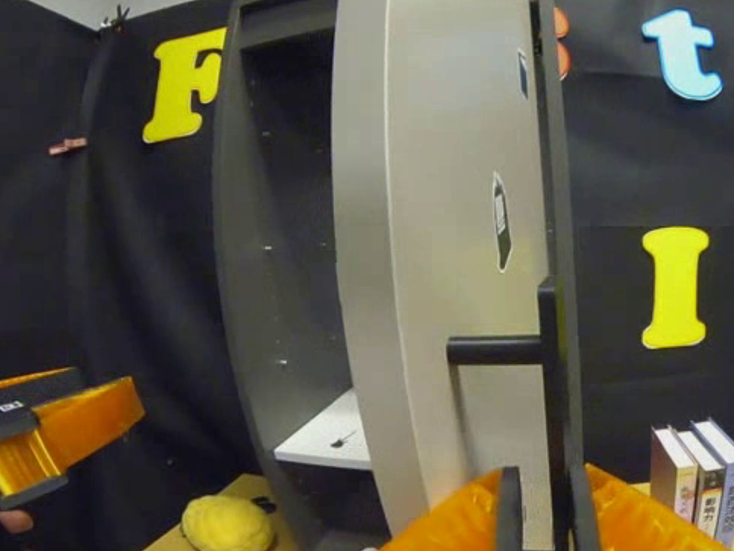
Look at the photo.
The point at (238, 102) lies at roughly 49.7 cm from the camera.
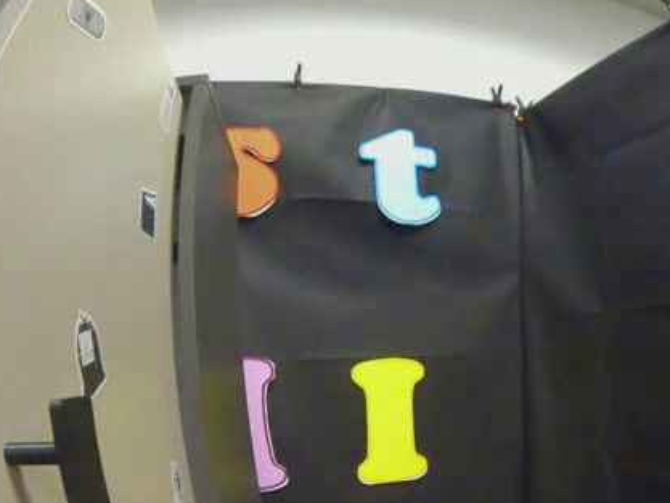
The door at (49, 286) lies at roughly 21.5 cm from the camera.
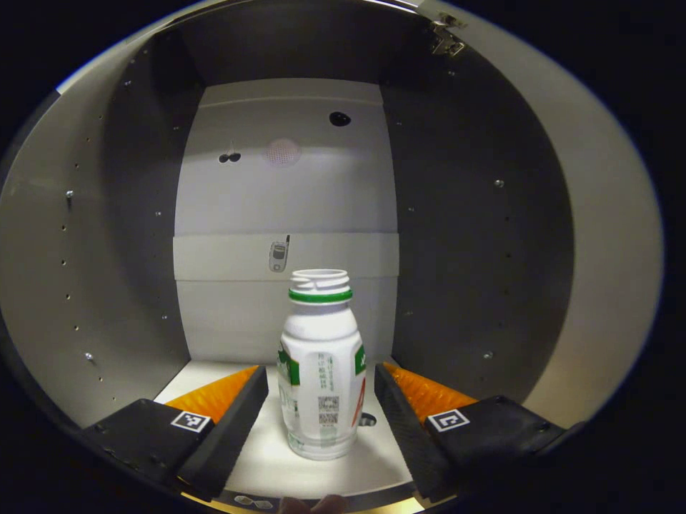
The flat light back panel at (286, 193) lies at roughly 32.4 cm from the camera.
